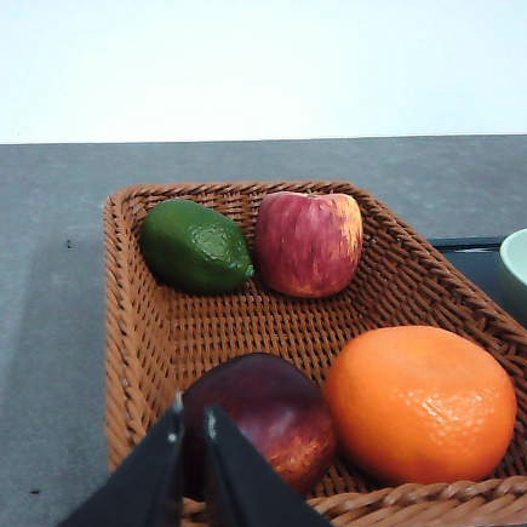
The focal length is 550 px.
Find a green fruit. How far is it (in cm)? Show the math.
Position in the image: (193, 247)
Endpoints: (143, 223), (250, 276)
Size in the image = √((250 - 143)² + (276 - 223)²) = 119 px
True size ≈ 8.1 cm
Distance = focal length × true size / size in the image = 550 × 8.1 / 119 = 37.4 cm
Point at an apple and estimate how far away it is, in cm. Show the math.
Position in the image: (309, 233)
Endpoints: (254, 242), (361, 247)
Size in the image = √((361 - 254)² + (247 - 242)²) = 107 px
True size ≈ 6.8 cm
Distance = focal length × true size / size in the image = 550 × 6.8 / 107 = 35.0 cm
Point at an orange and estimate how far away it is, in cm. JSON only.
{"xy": [422, 400], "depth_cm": 21.5}
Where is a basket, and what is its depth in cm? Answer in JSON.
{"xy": [166, 333], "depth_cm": 33.4}
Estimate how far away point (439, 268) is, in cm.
31.5
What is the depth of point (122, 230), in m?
0.34
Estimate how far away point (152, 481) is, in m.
0.09
